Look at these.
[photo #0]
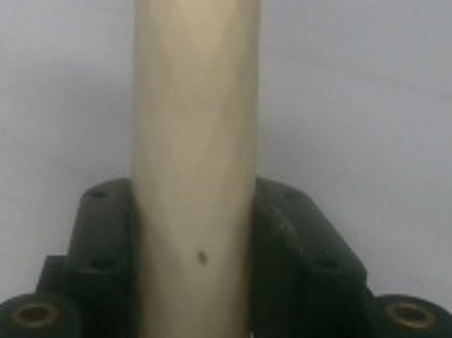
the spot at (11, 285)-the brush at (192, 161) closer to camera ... brush at (192, 161)
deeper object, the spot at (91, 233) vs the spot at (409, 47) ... spot at (409, 47)
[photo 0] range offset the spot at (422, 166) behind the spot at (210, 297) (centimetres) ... 7.2
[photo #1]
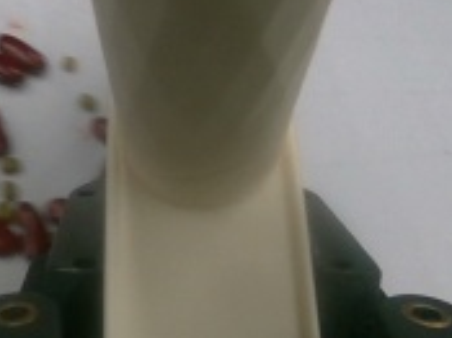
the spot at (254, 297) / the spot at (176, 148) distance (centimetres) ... 2.3
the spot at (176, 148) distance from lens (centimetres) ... 7.9
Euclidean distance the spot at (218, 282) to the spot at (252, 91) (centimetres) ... 2.7
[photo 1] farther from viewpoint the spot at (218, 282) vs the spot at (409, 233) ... spot at (409, 233)
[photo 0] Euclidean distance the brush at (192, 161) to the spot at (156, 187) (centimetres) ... 0.7
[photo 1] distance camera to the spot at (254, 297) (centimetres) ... 7.8
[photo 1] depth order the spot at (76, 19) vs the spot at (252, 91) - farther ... spot at (76, 19)
